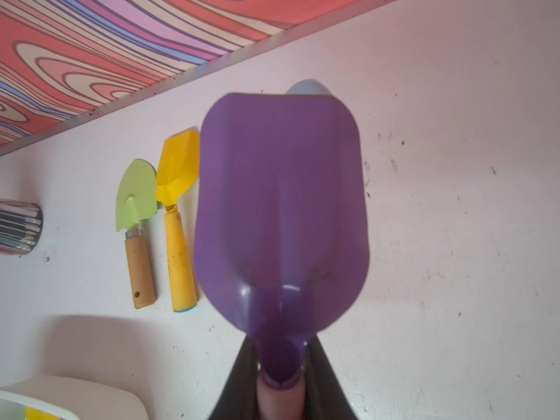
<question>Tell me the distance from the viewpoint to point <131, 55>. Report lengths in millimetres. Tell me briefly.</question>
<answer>The distance from the camera to point <131, 55> is 327 mm.</answer>
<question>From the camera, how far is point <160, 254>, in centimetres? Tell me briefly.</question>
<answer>Relative to the camera, point <160, 254> sits at a depth of 29.8 cm.</answer>
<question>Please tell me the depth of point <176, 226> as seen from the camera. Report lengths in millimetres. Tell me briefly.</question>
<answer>The z-distance from the camera to point <176, 226> is 264 mm.</answer>
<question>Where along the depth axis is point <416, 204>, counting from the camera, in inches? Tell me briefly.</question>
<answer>Measured from the camera, point <416, 204> is 8.2 in away.</answer>
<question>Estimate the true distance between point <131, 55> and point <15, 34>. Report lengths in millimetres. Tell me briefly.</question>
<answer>The direct distance between point <131, 55> and point <15, 34> works out to 127 mm.</answer>
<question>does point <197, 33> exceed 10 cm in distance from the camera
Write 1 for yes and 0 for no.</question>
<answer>1</answer>
